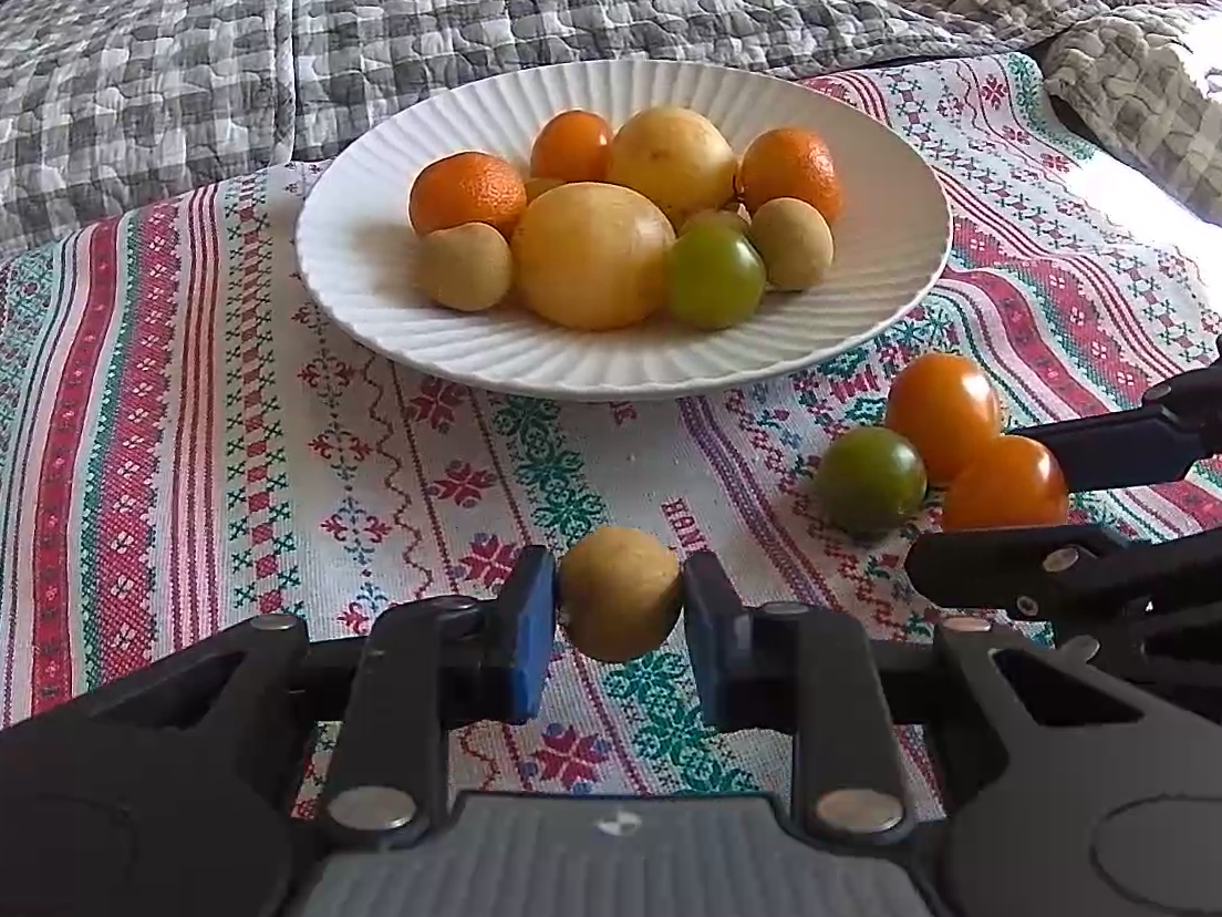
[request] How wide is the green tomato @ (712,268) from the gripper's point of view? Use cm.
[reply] ~2.8 centimetres
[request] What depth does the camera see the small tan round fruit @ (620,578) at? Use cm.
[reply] ~14.2 centimetres
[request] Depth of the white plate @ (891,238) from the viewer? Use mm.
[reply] ~245 millimetres
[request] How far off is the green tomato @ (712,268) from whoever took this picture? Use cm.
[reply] ~22.7 centimetres
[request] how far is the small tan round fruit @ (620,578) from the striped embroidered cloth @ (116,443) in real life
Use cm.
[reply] ~17.4 centimetres
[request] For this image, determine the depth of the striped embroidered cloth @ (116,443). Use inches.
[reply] ~8.7 inches
